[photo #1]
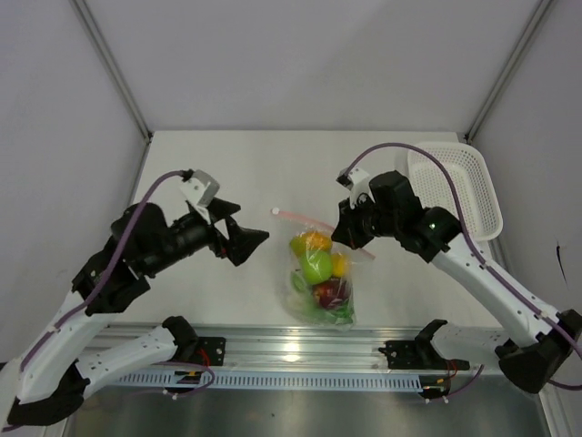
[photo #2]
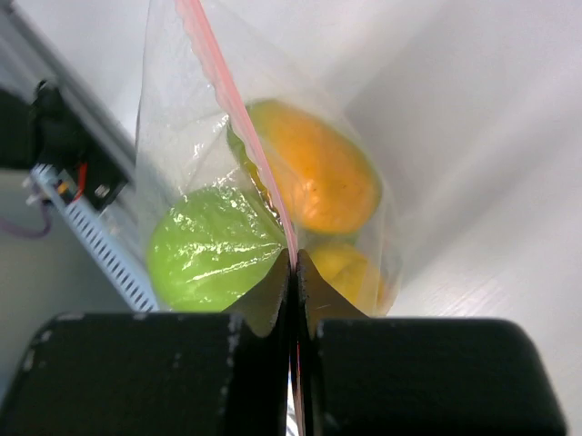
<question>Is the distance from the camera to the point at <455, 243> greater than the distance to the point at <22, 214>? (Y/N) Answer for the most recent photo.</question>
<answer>N</answer>
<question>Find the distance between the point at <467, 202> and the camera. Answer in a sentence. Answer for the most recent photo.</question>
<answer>The photo places the point at <467, 202> at a depth of 342 millimeters.</answer>
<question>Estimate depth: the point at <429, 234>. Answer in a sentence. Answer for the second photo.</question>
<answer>The point at <429, 234> has a depth from the camera of 354 millimeters.</answer>
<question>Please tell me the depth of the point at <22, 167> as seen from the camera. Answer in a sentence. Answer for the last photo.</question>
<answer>The point at <22, 167> has a depth from the camera of 399 millimeters.</answer>
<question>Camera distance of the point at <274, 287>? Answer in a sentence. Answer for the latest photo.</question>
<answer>The point at <274, 287> lies at roughly 104 millimeters from the camera.</answer>
